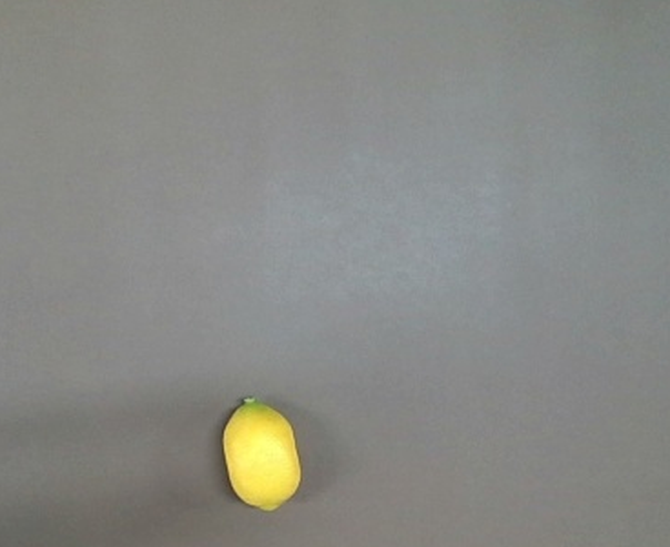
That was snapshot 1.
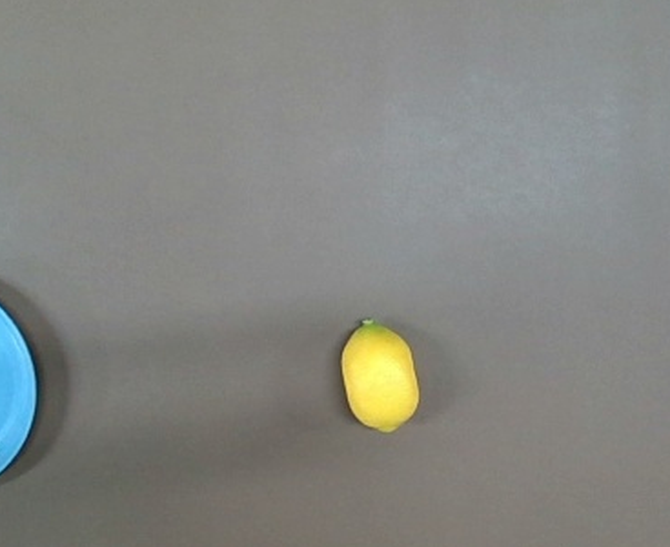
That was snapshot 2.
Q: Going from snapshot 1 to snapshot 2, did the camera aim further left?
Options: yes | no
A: yes
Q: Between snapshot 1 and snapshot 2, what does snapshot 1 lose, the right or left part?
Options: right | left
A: left
